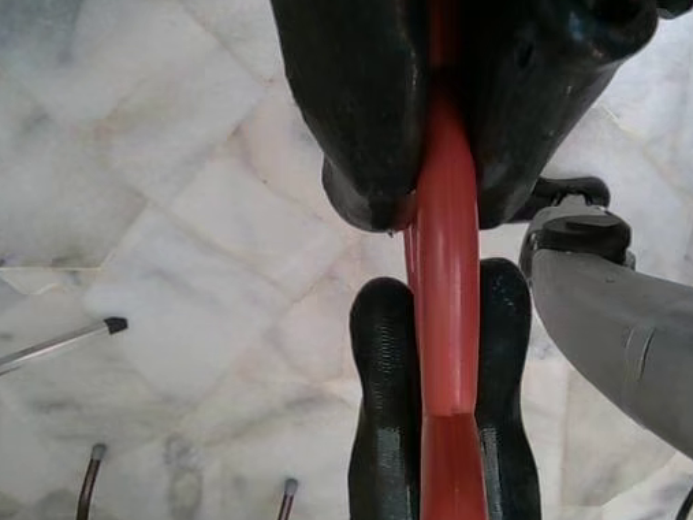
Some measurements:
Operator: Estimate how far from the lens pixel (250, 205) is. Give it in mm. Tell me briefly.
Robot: The range from the camera to pixel (250, 205) is 861 mm.
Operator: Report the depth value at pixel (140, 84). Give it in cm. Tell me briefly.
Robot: The estimated depth of pixel (140, 84) from the camera is 81.1 cm.
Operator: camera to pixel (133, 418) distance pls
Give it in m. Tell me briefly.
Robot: The camera sees pixel (133, 418) at a depth of 1.063 m.
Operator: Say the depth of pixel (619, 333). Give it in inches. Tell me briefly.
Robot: The depth of pixel (619, 333) is 11.2 in.
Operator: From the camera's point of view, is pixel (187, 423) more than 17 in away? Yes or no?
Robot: yes
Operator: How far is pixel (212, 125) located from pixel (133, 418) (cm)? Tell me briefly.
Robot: From pixel (212, 125) to pixel (133, 418) it is 59.8 cm.
